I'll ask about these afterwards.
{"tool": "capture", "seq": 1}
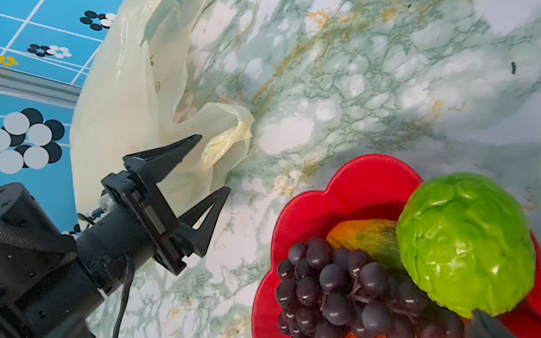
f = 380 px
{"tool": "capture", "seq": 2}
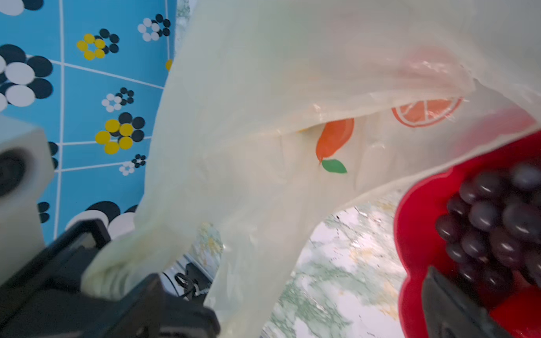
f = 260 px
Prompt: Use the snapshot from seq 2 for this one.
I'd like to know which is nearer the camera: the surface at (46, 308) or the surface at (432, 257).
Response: the surface at (46, 308)

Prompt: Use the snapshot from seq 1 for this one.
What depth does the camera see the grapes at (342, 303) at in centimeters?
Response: 26.3 centimetres

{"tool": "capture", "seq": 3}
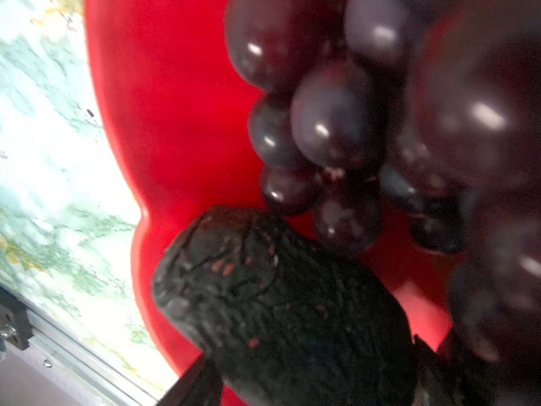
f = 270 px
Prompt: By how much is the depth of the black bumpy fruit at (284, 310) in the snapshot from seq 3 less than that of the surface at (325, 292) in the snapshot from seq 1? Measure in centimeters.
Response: 20.8 centimetres

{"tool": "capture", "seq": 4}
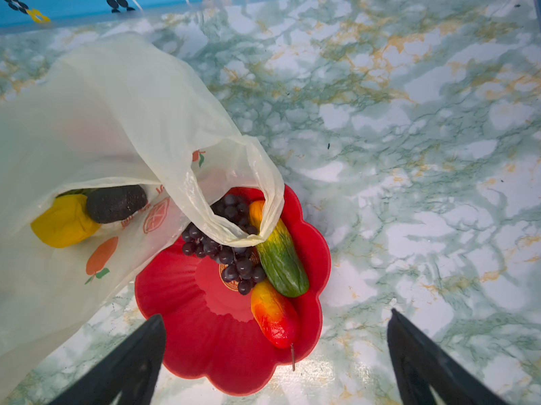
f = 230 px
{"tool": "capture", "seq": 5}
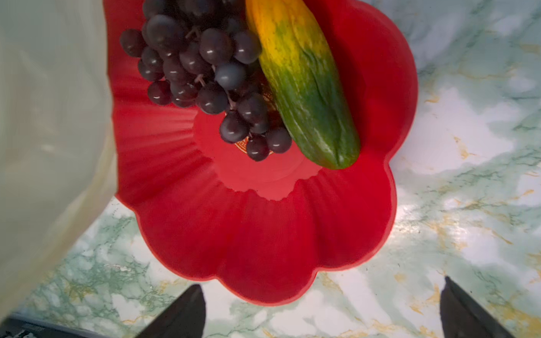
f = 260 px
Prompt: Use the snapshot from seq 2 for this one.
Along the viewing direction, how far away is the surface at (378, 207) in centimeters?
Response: 27.9 centimetres

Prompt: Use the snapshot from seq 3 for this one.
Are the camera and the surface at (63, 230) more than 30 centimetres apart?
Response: no

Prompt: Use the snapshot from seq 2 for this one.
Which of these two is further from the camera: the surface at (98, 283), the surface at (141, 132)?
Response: the surface at (141, 132)

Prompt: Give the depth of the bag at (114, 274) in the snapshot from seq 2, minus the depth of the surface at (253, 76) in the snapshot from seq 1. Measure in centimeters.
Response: -34.4 centimetres

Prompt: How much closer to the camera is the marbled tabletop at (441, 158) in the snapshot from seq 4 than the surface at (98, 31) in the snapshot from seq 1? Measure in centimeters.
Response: 38.4 centimetres

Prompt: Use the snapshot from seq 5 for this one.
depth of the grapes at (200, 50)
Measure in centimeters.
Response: 14.9 centimetres

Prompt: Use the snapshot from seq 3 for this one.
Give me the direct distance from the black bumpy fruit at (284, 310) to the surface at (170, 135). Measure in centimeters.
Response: 5.4 centimetres

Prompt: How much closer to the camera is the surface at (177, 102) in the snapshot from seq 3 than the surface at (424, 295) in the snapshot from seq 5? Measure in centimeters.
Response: 12.1 centimetres

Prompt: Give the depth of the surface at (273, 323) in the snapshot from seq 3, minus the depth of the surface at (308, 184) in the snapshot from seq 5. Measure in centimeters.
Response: -14.9 centimetres

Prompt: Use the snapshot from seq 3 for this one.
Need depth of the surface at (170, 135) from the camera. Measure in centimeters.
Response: 7.9 centimetres

